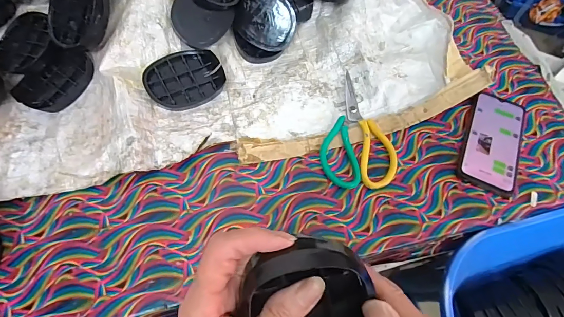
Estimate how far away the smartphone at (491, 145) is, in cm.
47.3
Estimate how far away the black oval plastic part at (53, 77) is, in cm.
49.7
